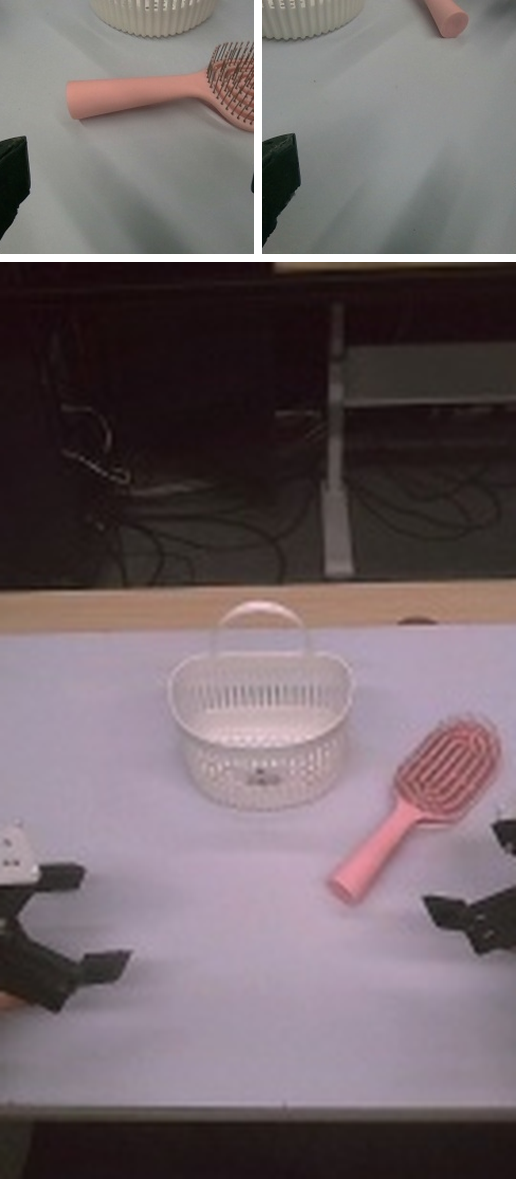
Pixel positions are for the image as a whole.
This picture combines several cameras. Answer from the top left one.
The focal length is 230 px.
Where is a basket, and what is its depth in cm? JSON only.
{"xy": [154, 16], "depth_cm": 20.5}
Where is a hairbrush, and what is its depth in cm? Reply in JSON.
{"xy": [190, 89], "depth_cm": 16.9}
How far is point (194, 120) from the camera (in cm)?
17.8
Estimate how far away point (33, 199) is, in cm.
16.1
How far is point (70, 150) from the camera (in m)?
0.176
